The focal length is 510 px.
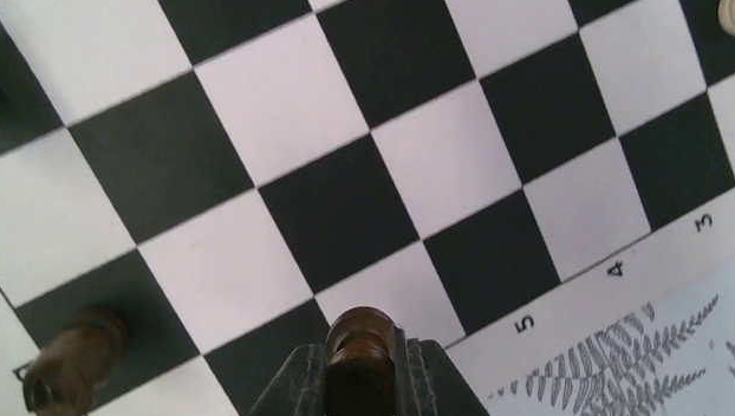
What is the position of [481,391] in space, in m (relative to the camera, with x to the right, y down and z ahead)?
(0.038, 0.061, 0.171)

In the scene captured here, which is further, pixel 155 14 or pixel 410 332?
pixel 410 332

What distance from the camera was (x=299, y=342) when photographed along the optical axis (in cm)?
15.5

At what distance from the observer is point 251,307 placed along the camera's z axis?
0.15 m

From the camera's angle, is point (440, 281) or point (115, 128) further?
point (440, 281)

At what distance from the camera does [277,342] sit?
154mm

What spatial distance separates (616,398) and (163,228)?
16.5cm

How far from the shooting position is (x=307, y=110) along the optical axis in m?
0.14

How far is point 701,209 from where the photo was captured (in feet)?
0.58

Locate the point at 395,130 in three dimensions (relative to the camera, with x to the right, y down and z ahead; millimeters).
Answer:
(8, -23, 151)

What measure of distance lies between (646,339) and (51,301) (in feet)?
0.63

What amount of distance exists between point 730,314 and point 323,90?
170 mm

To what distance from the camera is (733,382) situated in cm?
19.4

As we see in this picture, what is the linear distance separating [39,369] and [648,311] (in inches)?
7.29

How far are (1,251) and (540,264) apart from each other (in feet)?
0.52

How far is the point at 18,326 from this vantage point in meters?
0.14

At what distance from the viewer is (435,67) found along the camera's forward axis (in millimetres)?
150

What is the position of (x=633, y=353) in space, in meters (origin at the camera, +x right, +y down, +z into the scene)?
(0.095, 0.052, 0.183)

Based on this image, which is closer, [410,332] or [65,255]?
[65,255]

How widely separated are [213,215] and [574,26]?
0.12 meters

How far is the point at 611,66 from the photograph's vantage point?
16.2 centimetres
